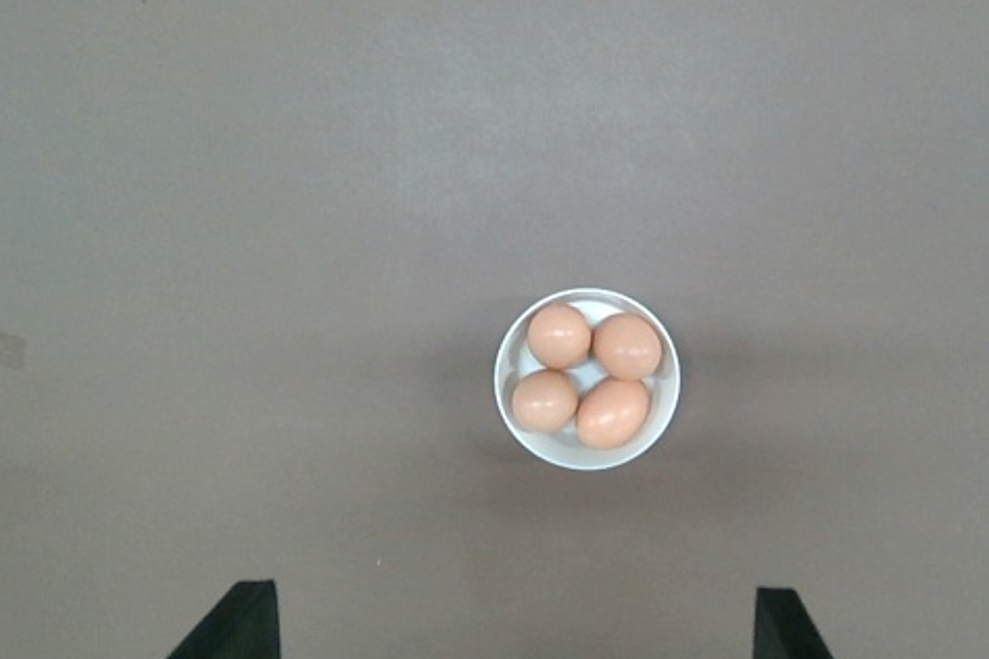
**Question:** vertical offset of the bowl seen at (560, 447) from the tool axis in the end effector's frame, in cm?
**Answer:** 7.4 cm down

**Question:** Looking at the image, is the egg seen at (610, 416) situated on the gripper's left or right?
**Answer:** right

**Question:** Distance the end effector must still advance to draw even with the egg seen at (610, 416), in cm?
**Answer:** about 35.1 cm

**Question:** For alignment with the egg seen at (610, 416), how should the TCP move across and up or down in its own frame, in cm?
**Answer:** 3.5 cm right; 4.9 cm down

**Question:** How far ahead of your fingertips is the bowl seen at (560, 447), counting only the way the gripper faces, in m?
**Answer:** about 0.365 m

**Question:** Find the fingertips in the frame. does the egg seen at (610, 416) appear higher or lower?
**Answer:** higher

